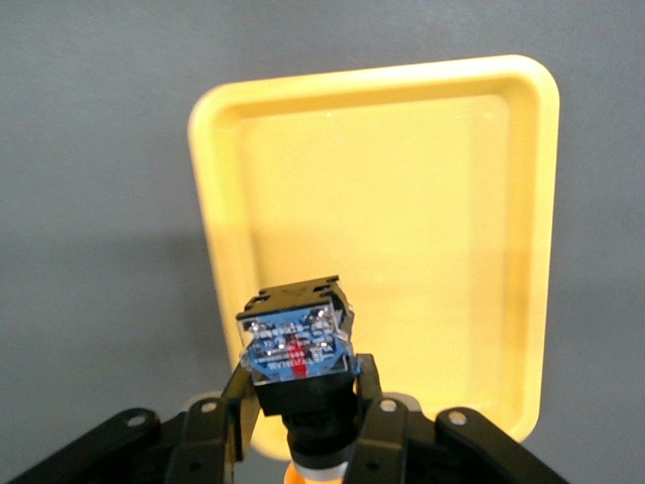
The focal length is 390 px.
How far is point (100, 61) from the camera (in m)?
0.304
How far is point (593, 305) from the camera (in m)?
0.343
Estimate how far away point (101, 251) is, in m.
0.349
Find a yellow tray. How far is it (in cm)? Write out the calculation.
Location: (401, 180)
Opposite edges: (205, 228), (549, 249)
Size in the image = sqrt((549 - 205)^2 + (249 - 228)^2) = 345 px
Actual size: about 26.8 cm
Depth = focal length * actual size / size in the image = 390 * 26.8 / 345 = 30.3 cm
